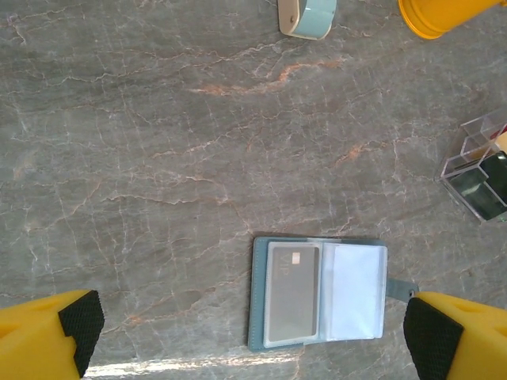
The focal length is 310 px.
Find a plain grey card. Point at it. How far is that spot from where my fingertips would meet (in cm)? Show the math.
Where the fingertips would meet: at (253, 306), depth ~ 9.4 cm
Plain grey card: at (293, 281), depth ~ 29.5 cm
Ahead = object depth - fingertip depth = 29.5 - 9.4 = 20.1 cm
Right of the fingertips ~ 4.0 cm
Down from the fingertips ~ 5.1 cm
Straight-line distance = sqrt(ahead**2 + right**2 + down**2) = sqrt(20.1**2 + 4.0**2 + 5.1**2) = 21.1 cm
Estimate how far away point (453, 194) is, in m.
0.397
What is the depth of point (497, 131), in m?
0.367
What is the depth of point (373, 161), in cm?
35.2
